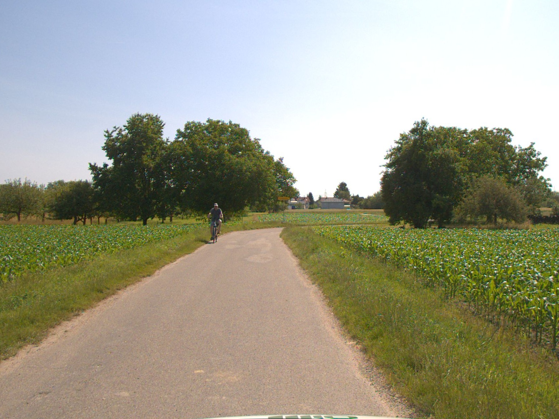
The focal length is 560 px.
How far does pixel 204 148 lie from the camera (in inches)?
2565

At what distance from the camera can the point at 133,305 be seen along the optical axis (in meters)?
9.33

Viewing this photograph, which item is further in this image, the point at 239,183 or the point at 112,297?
the point at 239,183

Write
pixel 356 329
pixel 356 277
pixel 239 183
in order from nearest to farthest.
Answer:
pixel 356 329
pixel 356 277
pixel 239 183

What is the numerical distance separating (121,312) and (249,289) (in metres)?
2.85

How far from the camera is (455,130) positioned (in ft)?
187

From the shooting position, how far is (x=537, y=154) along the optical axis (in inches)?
2786

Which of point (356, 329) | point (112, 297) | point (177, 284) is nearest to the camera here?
point (356, 329)

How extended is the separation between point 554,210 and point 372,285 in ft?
235

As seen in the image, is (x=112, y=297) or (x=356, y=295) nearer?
(x=356, y=295)

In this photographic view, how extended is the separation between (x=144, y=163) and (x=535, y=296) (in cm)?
6043

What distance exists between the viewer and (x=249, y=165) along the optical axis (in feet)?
211

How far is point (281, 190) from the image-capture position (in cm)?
7167

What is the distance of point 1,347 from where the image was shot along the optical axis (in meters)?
6.21

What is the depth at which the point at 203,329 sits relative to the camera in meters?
7.30

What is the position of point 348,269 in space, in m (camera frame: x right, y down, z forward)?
(1.45, 1.20, 11.86)

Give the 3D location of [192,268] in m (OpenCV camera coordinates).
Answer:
(-2.34, 1.52, 15.23)

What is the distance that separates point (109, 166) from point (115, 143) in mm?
2889

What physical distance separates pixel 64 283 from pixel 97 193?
60.6 metres

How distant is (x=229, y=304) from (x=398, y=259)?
789 centimetres

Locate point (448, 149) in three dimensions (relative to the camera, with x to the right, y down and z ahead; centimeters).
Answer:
(1593, -537, 5314)

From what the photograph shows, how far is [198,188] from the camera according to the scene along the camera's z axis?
65.5 metres

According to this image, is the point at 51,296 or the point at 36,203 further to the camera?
the point at 36,203
